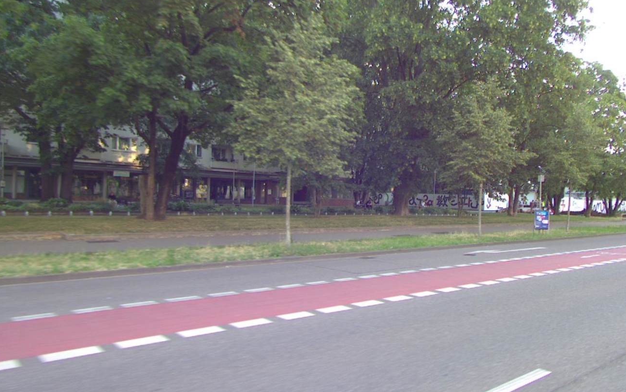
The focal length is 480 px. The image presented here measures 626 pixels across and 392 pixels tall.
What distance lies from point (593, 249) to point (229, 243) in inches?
488

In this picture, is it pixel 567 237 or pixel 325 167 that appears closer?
pixel 325 167

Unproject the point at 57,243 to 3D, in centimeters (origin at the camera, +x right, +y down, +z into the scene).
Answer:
(-720, 130, 1358)

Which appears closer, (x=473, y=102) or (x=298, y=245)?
(x=298, y=245)

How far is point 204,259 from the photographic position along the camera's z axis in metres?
11.6

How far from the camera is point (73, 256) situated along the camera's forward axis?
37.0ft

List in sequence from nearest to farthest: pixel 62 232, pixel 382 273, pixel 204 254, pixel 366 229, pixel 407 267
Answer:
pixel 382 273 < pixel 407 267 < pixel 204 254 < pixel 62 232 < pixel 366 229

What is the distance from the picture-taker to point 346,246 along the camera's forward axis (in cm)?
1473

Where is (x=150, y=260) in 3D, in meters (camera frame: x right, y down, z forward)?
(-3.63, 1.38, 10.75)

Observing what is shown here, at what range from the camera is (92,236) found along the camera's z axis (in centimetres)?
1500

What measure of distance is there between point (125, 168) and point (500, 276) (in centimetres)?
4595

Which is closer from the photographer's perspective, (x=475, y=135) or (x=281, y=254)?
(x=281, y=254)

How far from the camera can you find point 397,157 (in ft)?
82.2

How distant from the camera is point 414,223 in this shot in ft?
83.0

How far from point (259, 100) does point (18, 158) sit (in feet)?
131

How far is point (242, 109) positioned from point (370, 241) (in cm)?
695

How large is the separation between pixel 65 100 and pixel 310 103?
1297 centimetres

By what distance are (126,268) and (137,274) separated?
270mm

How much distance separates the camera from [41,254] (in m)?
11.3

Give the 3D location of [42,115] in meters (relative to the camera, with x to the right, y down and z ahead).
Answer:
(-11.41, -3.23, 20.35)

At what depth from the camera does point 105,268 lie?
9.97 metres

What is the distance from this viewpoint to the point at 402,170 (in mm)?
25434

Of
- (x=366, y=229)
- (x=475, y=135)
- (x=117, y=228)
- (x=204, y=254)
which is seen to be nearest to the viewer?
(x=204, y=254)
